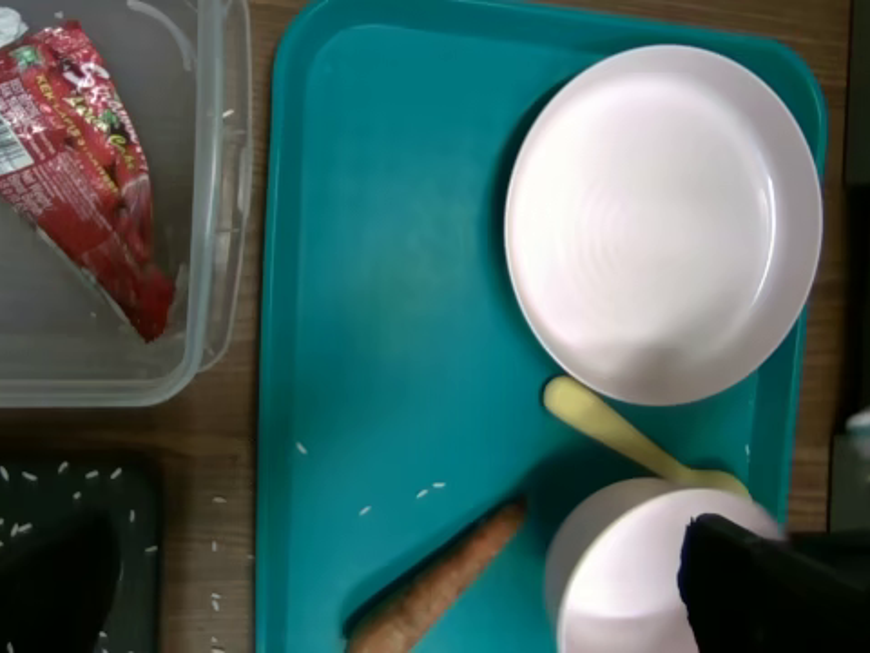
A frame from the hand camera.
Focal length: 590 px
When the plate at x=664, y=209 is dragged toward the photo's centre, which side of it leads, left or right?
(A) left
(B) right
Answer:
A
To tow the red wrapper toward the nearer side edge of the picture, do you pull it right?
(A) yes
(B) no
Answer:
B
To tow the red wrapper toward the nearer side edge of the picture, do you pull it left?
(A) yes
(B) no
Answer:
A
